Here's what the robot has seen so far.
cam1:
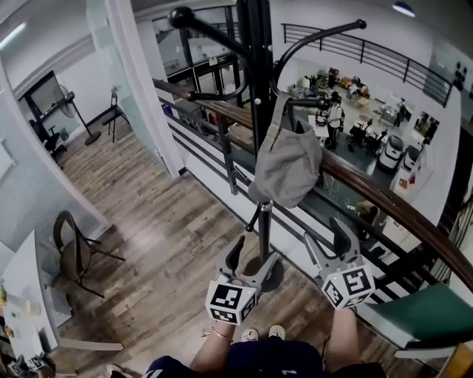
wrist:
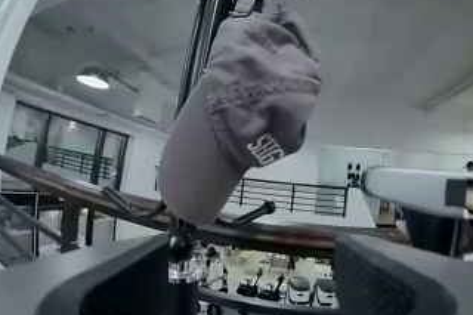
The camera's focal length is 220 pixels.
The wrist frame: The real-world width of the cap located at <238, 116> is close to 4.4 inches.
